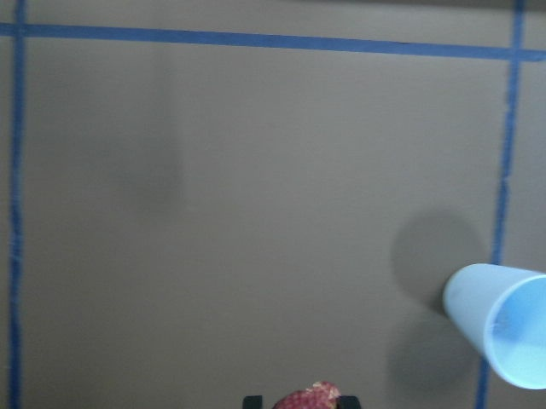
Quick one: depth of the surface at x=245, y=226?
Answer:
Depth: 32.1 centimeters.
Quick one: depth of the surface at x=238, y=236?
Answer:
Depth: 32.1 centimeters.
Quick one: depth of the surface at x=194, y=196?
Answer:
Depth: 31.7 centimeters.
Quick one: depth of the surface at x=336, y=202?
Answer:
Depth: 32.4 centimeters.
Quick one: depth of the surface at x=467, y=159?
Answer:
Depth: 32.7 centimeters.
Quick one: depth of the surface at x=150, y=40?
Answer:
Depth: 30.7 centimeters.
